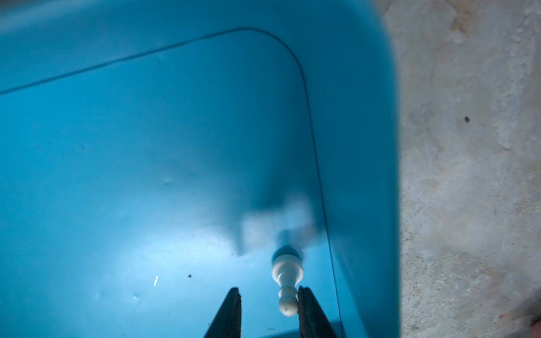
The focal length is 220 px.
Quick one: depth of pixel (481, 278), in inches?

5.3

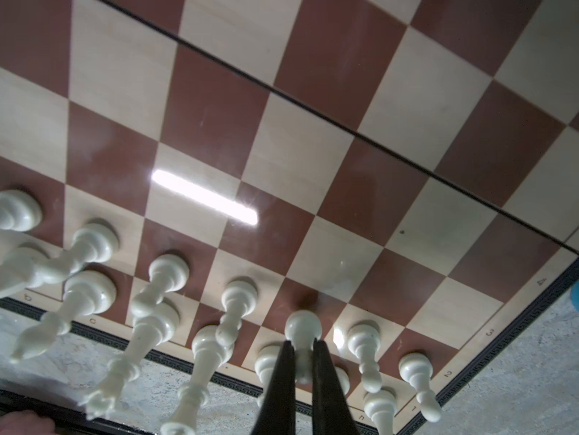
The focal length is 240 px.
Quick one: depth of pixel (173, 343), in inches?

5.1

